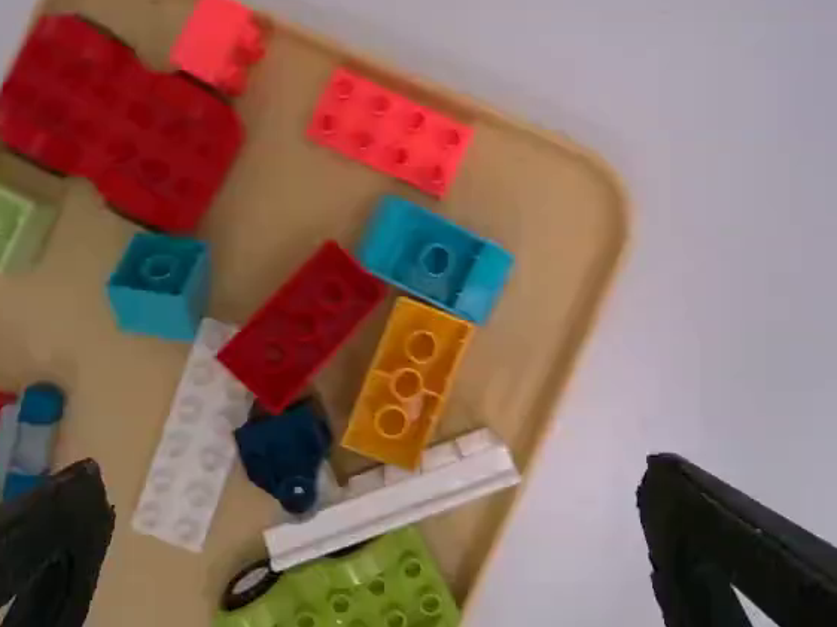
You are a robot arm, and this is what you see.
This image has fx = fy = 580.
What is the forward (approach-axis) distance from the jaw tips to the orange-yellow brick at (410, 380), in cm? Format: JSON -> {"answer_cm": 12.2}
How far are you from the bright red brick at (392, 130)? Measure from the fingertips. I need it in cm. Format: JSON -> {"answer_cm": 17.9}
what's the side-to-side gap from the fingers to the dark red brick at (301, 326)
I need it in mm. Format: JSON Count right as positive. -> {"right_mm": -28}
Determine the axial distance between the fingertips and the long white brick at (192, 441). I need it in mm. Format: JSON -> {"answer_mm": 121}
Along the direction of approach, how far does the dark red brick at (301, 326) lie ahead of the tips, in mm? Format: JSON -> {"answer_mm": 125}
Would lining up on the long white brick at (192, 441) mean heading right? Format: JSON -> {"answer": false}
